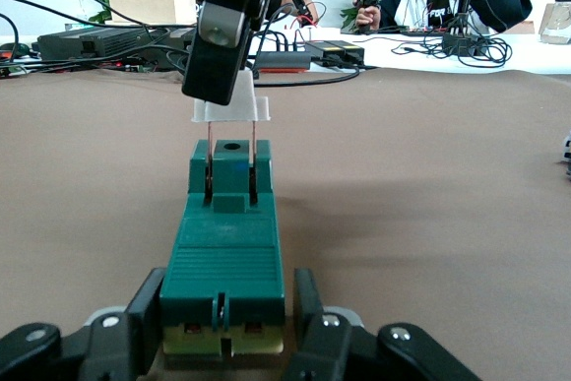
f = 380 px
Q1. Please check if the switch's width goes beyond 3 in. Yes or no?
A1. No

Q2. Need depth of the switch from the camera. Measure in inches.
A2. 5.7 in

